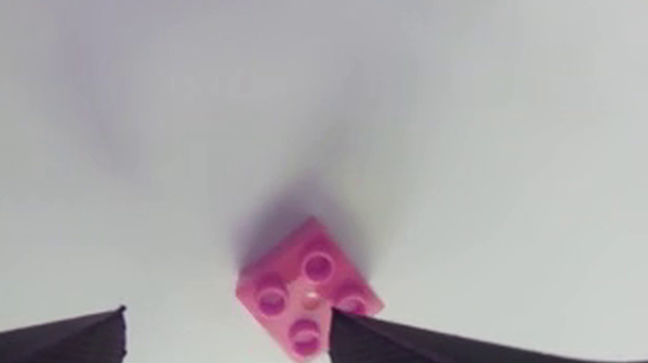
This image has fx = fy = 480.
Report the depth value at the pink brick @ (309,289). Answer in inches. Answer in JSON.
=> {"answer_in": 5.6}
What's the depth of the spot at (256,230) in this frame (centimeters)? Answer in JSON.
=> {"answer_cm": 15.2}
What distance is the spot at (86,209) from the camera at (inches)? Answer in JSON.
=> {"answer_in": 5.6}
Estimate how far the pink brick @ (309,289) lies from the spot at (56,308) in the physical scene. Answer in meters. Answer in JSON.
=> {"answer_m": 0.087}
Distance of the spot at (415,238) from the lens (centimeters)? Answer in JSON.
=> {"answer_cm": 16.1}
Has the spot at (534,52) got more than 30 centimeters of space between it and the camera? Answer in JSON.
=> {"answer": false}
